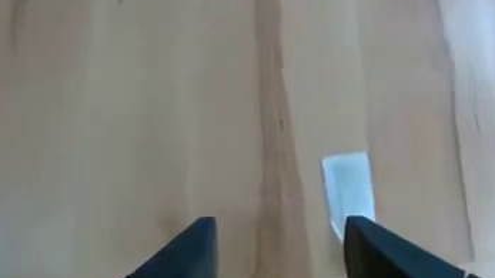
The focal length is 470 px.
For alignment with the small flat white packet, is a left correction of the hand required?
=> no
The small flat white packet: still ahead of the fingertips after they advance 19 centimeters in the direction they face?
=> no
